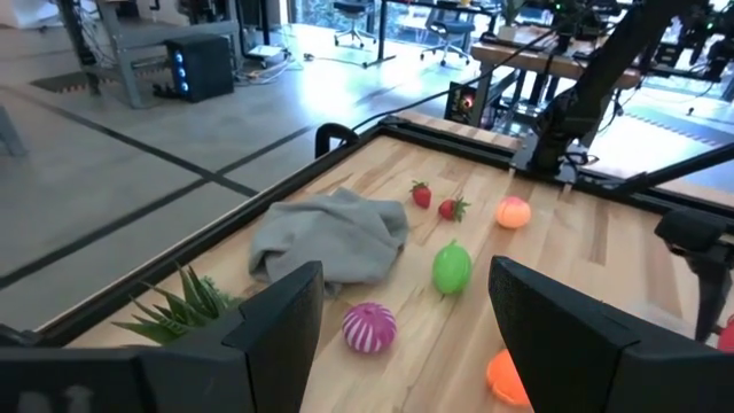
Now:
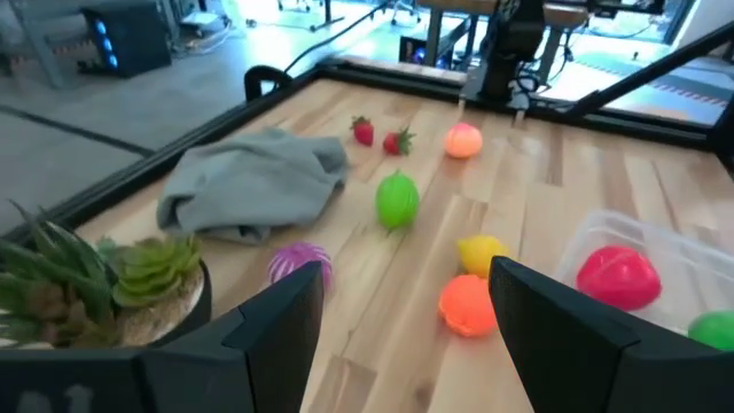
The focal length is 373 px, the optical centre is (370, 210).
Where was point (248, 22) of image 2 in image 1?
[305, 56]
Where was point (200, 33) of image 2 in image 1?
[264, 65]
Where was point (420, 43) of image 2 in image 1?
[469, 89]
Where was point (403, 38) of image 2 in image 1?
[452, 83]
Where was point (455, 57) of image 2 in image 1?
[502, 103]
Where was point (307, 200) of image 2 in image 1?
[375, 262]
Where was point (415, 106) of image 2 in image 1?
[468, 170]
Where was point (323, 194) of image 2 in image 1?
[389, 257]
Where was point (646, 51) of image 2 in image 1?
[702, 107]
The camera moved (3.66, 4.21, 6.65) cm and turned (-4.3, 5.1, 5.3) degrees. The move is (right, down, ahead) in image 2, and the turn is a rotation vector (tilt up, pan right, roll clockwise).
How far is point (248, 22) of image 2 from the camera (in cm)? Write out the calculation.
Match in image 1: (305, 56)
Lens distortion: small
Corrected for the turn = (305, 56) rotated by (4.3, -5.1, -5.3) degrees = (251, 27)
Parallax in y = 27 - 22 = 5 px, too small to triangulate
Depth ≈ 448.5 cm
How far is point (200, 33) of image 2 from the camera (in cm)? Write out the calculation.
Match in image 1: (264, 65)
Lens distortion: small
Corrected for the turn = (264, 65) rotated by (4.3, -5.1, -5.3) degrees = (208, 39)
Parallax in x = 208 - 200 = 8 px, too small to triangulate
Depth ≈ 392.9 cm
